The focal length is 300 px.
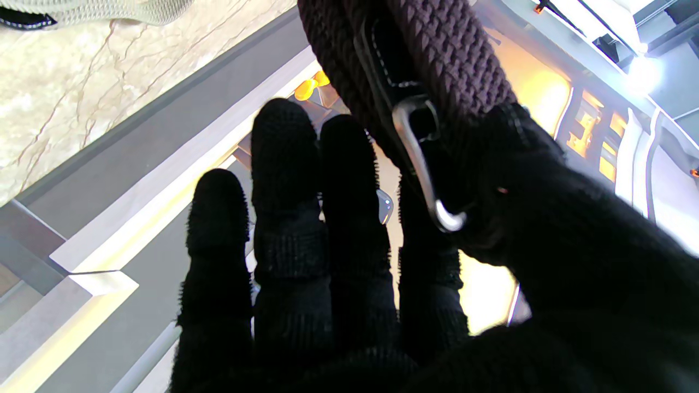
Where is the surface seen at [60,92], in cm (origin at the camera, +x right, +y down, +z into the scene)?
(-30.4, -11.0, 30.9)

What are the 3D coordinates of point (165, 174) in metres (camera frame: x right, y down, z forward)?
(-0.252, -0.030, 0.407)

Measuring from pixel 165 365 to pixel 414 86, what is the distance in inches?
15.56

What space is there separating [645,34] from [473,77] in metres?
5.50

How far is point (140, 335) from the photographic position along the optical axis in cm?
33.0

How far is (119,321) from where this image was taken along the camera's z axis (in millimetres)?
329

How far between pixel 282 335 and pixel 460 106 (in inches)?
3.06

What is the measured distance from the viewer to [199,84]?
1.581 feet

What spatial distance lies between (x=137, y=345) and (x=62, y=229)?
0.17 metres

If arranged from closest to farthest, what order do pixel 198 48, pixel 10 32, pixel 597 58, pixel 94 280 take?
1. pixel 10 32
2. pixel 94 280
3. pixel 198 48
4. pixel 597 58

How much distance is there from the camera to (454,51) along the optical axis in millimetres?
74

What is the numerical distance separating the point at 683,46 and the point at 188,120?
16.145 feet

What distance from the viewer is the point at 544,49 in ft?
2.85

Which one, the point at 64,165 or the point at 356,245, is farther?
the point at 64,165

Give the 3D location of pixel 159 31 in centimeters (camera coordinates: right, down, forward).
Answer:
(-23.5, -20.4, 36.5)

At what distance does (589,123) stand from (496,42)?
0.33 m

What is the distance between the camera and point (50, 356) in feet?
0.98

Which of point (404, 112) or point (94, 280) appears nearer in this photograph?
point (404, 112)

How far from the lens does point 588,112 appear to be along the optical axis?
0.80 m

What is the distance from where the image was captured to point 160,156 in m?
0.42

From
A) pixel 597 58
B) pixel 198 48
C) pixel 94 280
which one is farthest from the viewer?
pixel 597 58

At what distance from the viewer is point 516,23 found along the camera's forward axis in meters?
0.88

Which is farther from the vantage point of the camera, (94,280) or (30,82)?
(94,280)
